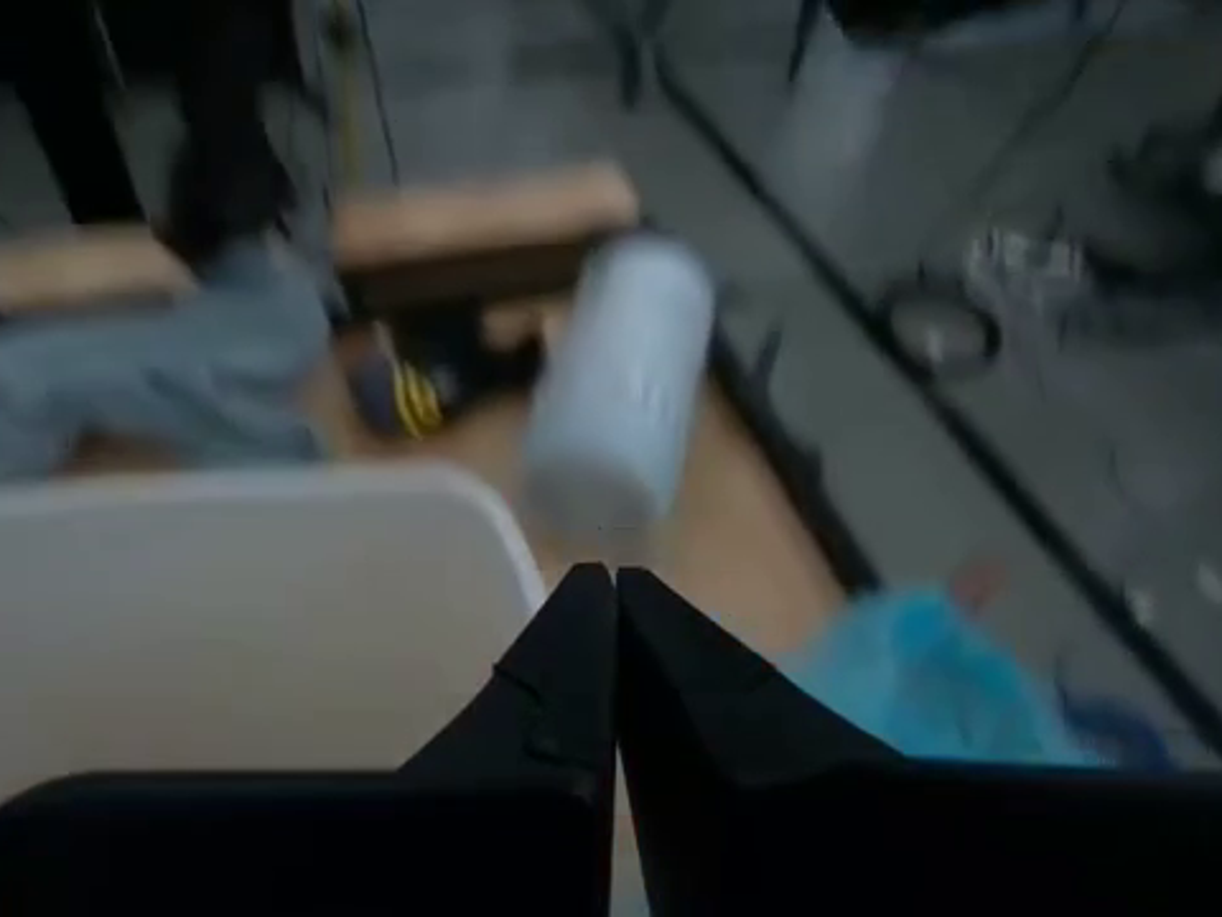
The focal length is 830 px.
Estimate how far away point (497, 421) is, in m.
0.64
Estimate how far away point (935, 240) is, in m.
2.17
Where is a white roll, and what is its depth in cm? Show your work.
Location: (614, 396)
Edges: (547, 374), (694, 404)
Span in pixels = √((694 - 547)² + (404 - 374)²) = 150 px
True span ≈ 10.0 cm
Distance from the camera = focal length × true span / span in pixels = 830 × 10.0 / 150 = 55.3 cm
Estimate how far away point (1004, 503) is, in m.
1.63
